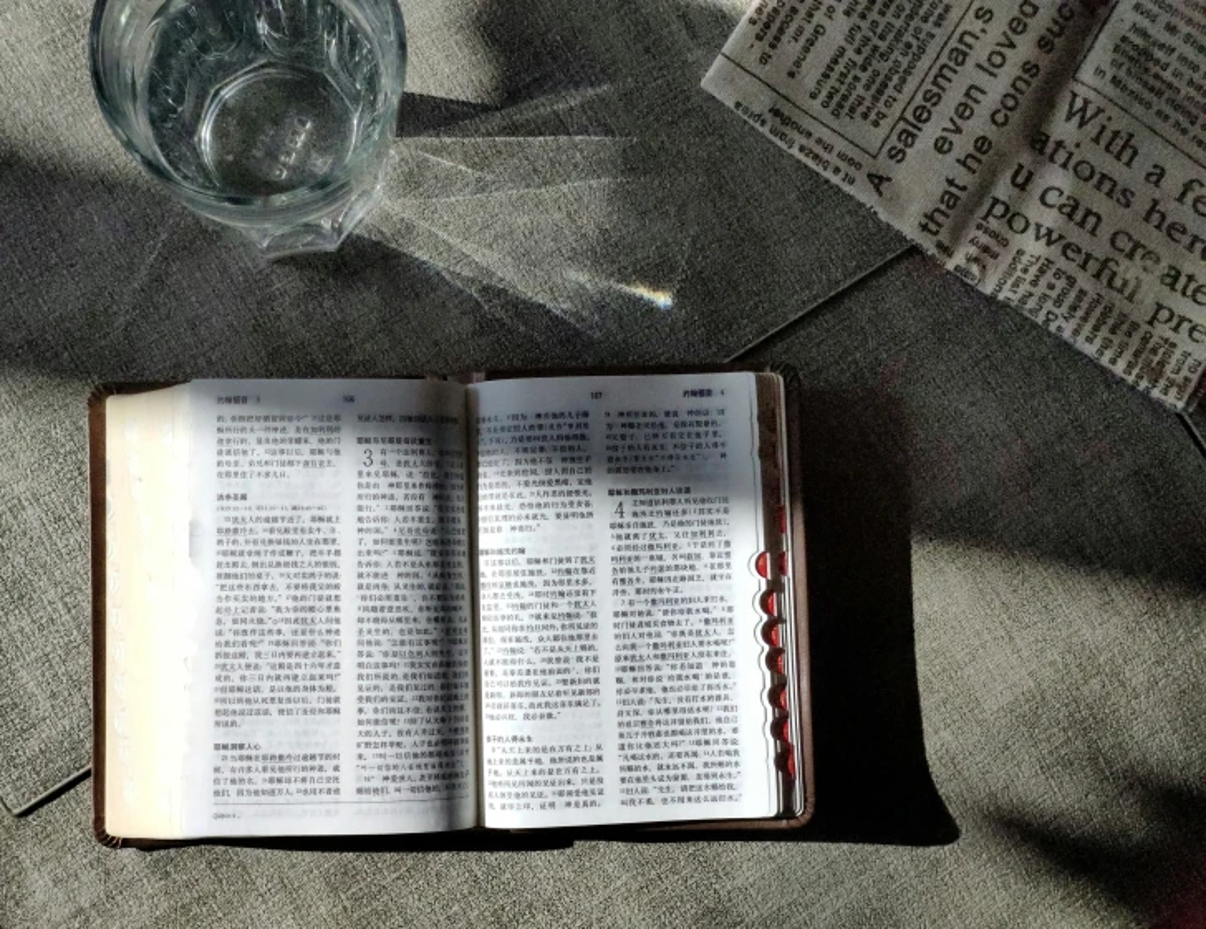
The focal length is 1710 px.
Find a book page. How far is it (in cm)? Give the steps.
Pixel: (330, 610)
Edges: (327, 381), (333, 832)
Span in the image = √((333 - 327)² + (832 - 381)²) = 451 px
True span ≈ 17.1 cm
Depth = focal length × true span / span in the image = 1710 × 17.1 / 451 = 64.8 cm
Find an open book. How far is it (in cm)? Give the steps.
Pixel: (444, 606)
Edges: (96, 611), (802, 601)
Span in the image = √((802 - 96)² + (611 - 601)²) = 706 px
True span ≈ 26.9 cm
Depth = focal length × true span / span in the image = 1710 × 26.9 / 706 = 65.2 cm
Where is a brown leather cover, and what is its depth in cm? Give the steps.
Pixel: (481, 832)
Edges: (93, 678), (804, 623)
Span in the image = √((804 - 93)² + (678 - 623)²) = 713 px
True span ≈ 27.6 cm
Depth = focal length × true span / span in the image = 1710 × 27.6 / 713 = 66.2 cm
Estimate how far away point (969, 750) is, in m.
0.678
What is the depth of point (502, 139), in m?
0.697
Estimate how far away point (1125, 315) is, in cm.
69.4
